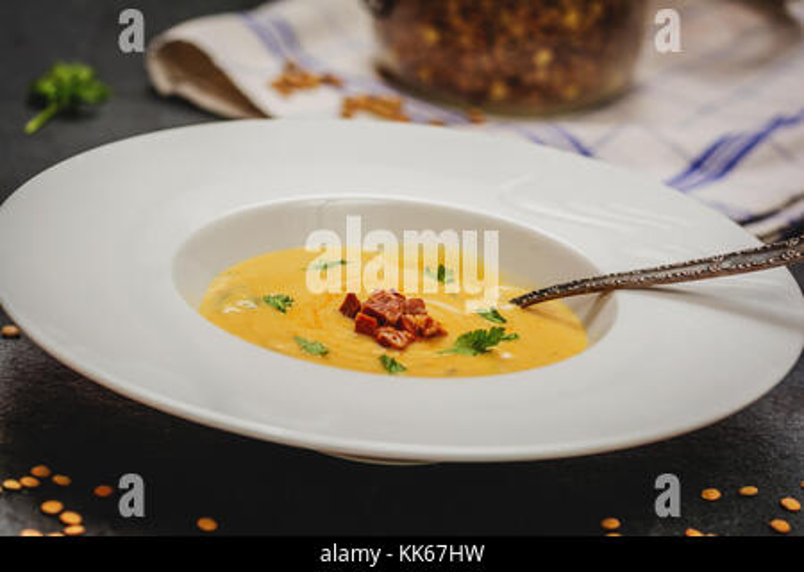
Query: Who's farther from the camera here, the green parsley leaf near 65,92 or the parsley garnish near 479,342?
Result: Probably the green parsley leaf.
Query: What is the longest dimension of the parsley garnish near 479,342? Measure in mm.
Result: 26 mm end to end.
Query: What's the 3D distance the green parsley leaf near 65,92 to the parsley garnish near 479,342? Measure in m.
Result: About 0.329 m.
